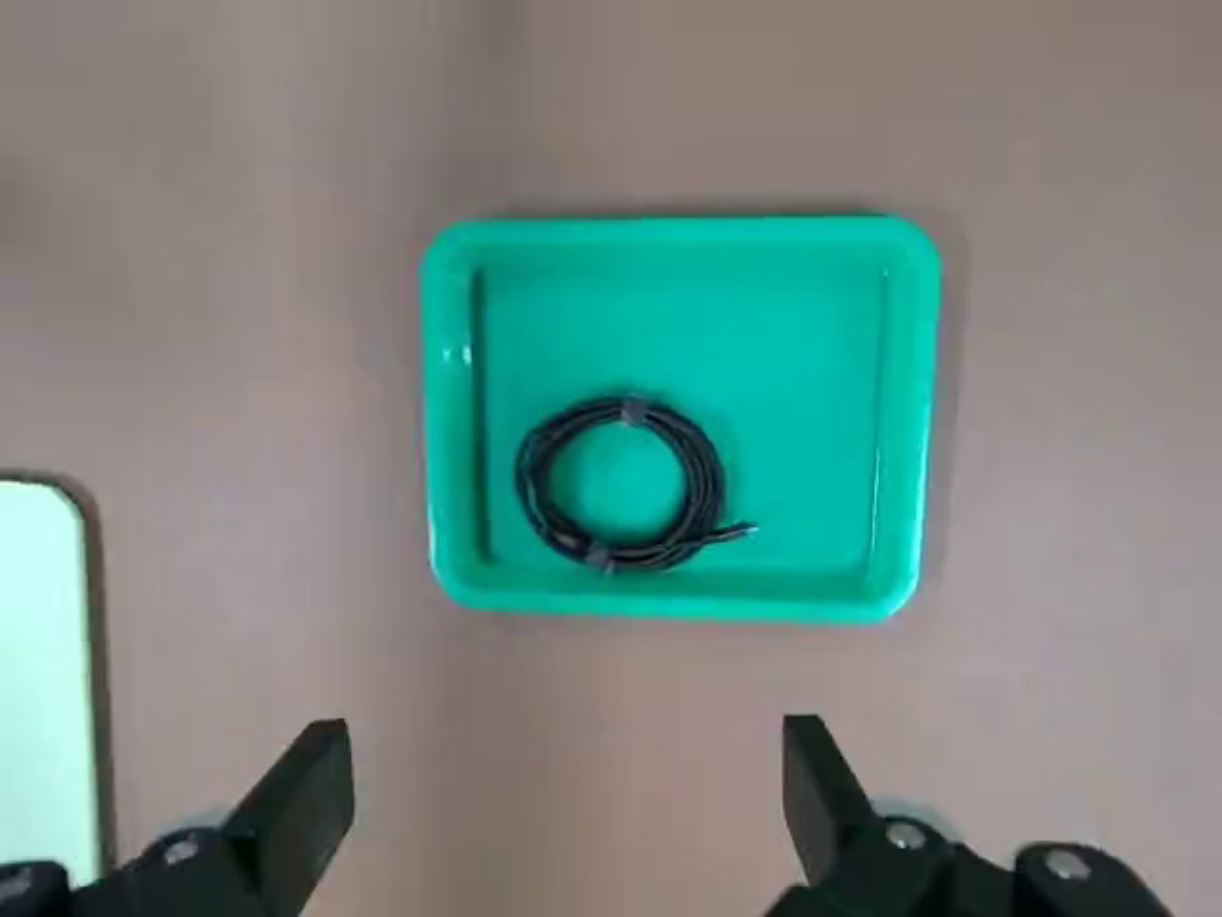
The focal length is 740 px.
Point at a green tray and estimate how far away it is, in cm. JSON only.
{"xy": [783, 329], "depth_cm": 49.7}
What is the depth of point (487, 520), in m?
0.540
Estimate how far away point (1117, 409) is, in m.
0.481
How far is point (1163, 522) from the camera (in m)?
0.489
